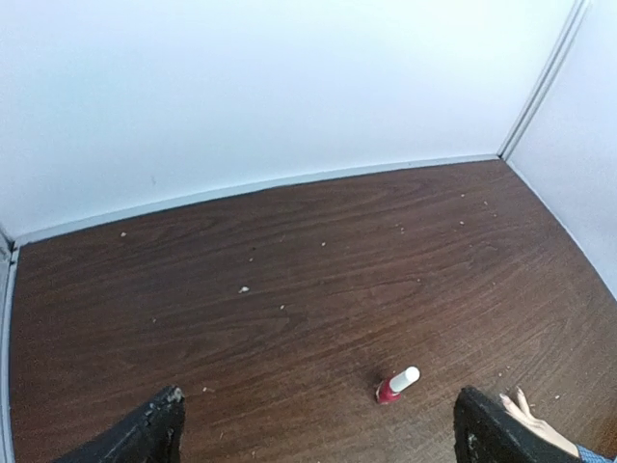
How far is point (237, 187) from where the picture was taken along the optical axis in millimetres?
535

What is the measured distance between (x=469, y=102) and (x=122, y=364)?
2.567 feet

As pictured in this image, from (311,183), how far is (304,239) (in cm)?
12.8

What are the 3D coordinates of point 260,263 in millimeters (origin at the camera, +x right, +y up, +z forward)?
(-79, -31, 448)

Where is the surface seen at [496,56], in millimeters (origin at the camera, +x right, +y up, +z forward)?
(372, 385, 532)

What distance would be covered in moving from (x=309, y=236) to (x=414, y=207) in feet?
0.695

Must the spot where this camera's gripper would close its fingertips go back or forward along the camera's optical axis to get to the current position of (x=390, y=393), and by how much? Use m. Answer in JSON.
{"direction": "forward", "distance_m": 0.231}

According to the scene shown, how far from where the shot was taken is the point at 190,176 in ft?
1.616

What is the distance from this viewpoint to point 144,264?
1.355ft

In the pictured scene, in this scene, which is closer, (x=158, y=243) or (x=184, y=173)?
(x=158, y=243)

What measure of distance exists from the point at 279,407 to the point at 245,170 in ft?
1.231

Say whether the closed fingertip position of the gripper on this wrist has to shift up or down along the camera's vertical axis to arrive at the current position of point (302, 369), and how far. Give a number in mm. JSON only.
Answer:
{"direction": "down", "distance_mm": 99}

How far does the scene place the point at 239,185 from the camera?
54.1 cm

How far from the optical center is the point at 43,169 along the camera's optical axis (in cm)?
35.2

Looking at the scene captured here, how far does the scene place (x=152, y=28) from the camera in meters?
0.298

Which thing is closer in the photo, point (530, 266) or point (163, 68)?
point (163, 68)

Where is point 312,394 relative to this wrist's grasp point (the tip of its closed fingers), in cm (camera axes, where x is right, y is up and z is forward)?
(-0.6, -12.4, 25.3)

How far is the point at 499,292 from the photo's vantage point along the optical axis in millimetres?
485

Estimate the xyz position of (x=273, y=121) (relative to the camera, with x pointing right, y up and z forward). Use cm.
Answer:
(-6.9, 18.8, 48.2)

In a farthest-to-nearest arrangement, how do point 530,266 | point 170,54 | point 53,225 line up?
point 530,266 > point 53,225 > point 170,54

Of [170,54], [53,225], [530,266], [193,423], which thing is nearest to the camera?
[193,423]

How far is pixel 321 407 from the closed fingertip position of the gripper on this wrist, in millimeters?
280

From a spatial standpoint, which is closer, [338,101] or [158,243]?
[158,243]

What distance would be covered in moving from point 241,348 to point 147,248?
207mm

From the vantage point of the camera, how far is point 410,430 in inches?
13.05

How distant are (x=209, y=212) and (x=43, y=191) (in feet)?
0.919

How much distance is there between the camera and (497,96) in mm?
630
